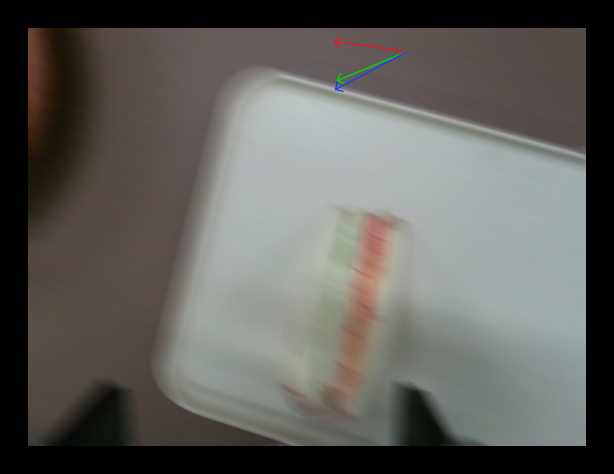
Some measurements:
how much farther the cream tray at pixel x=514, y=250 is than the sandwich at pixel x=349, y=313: 5 cm
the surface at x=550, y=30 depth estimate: 32 cm
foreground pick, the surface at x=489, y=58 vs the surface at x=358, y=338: The surface at x=358, y=338
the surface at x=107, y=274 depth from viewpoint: 37 cm
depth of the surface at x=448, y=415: 35 cm
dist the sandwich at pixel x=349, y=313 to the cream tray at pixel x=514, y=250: 14 cm
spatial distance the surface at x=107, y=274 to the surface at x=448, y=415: 29 cm
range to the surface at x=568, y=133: 32 cm
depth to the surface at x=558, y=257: 33 cm
